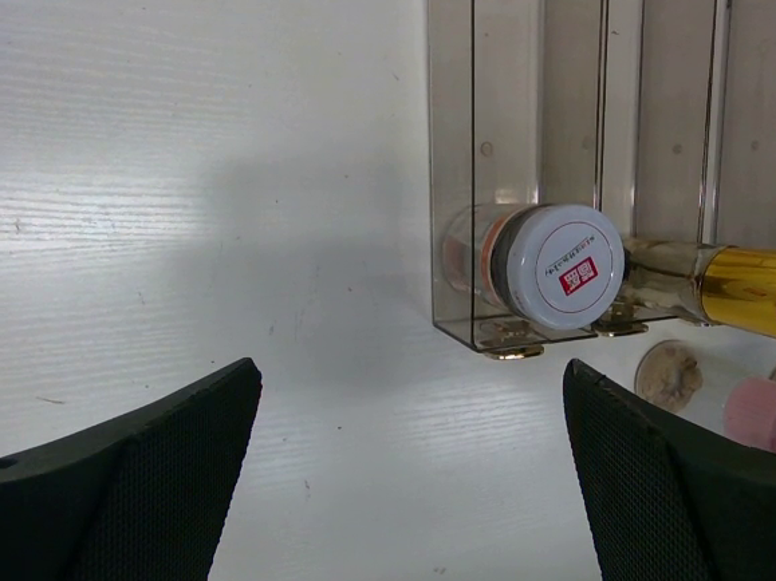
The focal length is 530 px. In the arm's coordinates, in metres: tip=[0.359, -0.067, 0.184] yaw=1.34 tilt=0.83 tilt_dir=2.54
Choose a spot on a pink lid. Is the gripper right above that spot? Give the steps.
Pink lid: pixel (769, 415)
Where the gripper would land: (312, 301)
Error right in the picture ≈ 0.255 m
Error up in the picture ≈ -0.067 m
Picture right, in the arm's axes = (cos(yaw), sin(yaw)) = (cos(1.34), sin(1.34)) = (0.229, 0.973)
Picture up, in the arm's axes = (-sin(yaw), cos(yaw)) = (-0.973, 0.229)
Move = error right × picture right + error up × picture up = 0.255 × (0.229, 0.973) + (-0.067) × (-0.973, 0.229) = (0.124, 0.233) m
Goal = tip + move = (0.359, -0.067) + (0.124, 0.233) = (0.483, 0.166) m
Length of the move = √(0.124² + 0.233²) = 0.264 m
Lined up (within 0.02 m)? 0.264 ≥ 0.02, so no
